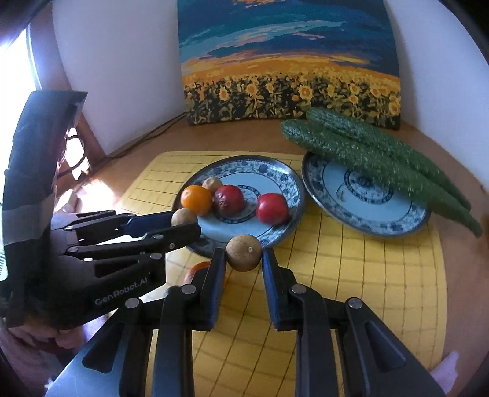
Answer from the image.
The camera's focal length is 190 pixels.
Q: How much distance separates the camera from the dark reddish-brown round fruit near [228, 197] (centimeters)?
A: 17.8 cm
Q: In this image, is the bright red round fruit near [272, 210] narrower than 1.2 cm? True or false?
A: False
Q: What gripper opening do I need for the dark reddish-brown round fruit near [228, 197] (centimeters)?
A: 2.8 cm
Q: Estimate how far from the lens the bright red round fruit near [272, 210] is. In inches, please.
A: 6.3 in
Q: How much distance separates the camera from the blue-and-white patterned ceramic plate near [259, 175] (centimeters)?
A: 22.9 cm
